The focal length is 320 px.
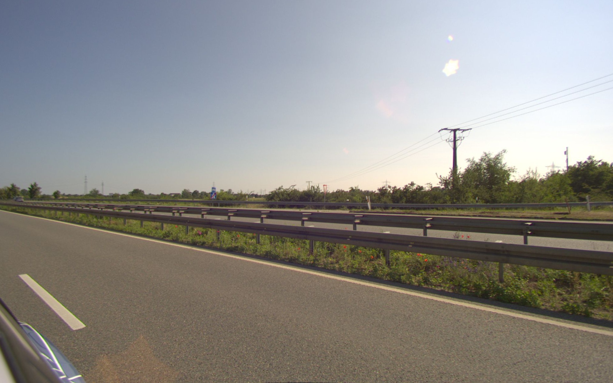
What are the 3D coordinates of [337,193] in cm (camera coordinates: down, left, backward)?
(35, -418, -3737)

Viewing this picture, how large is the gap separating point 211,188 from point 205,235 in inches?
1389

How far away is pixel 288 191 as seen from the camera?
39.0m

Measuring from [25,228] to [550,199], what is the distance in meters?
43.2

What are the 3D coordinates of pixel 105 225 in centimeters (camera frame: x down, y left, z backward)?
(162, 923, -1502)

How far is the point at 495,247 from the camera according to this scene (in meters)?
4.85

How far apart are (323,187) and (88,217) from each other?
21195 millimetres

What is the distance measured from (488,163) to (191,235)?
46565 mm

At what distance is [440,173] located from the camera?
1428 inches

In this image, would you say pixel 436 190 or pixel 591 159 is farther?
pixel 591 159

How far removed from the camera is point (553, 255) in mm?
4397

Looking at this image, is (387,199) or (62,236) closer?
(62,236)

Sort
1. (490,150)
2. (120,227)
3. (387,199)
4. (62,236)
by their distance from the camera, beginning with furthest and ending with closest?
(490,150), (387,199), (120,227), (62,236)

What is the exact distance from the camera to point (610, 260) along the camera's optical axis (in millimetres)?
4049

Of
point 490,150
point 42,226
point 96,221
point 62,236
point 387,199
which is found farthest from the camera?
point 490,150

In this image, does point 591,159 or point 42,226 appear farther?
point 591,159

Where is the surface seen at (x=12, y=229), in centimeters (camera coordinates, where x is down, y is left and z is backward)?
(166, 1248, -1374)

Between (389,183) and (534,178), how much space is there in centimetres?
1566

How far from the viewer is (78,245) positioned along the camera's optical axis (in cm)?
927

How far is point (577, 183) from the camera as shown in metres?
58.9

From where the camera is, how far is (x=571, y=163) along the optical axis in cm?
6240

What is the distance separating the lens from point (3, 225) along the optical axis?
1610 centimetres

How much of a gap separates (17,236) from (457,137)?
52687 millimetres
